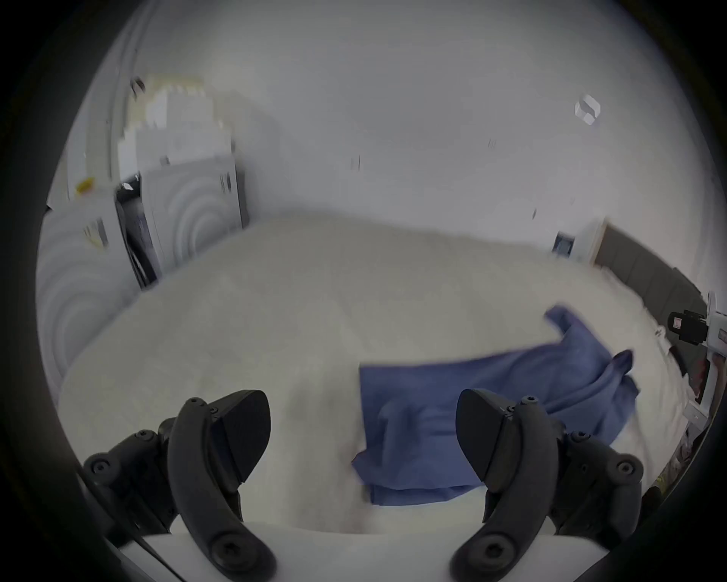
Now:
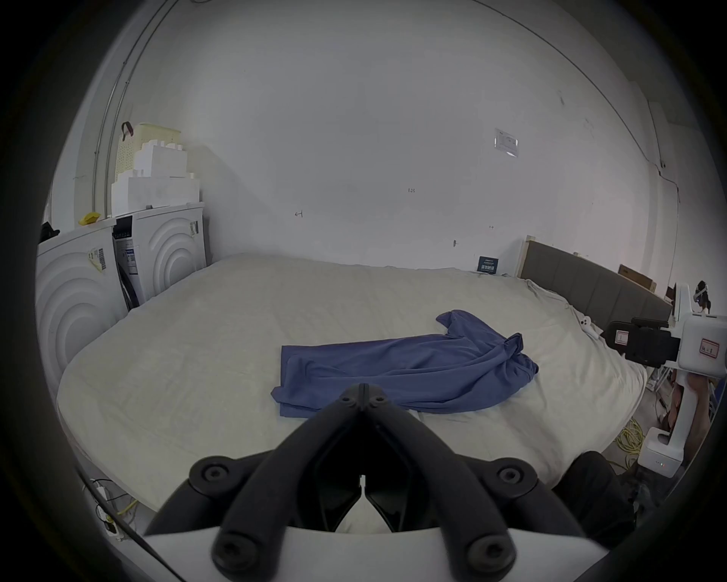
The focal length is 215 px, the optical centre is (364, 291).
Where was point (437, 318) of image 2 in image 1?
[547, 315]
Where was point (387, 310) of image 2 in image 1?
[490, 300]
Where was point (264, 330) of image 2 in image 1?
[326, 331]
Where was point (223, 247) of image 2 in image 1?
[261, 204]
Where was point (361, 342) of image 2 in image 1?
[476, 355]
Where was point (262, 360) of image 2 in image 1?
[329, 391]
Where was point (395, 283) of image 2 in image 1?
[481, 259]
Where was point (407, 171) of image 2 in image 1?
[487, 123]
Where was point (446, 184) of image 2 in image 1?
[530, 146]
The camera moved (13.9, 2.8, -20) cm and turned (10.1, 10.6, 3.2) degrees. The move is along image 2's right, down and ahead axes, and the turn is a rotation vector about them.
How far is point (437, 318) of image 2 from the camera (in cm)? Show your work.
In image 1: (547, 315)
Lens distortion: too large to triangulate
Estimated depth: about 66.5 cm
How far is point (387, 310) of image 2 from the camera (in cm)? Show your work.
In image 1: (490, 300)
Lens distortion: too large to triangulate
Estimated depth: about 69.6 cm
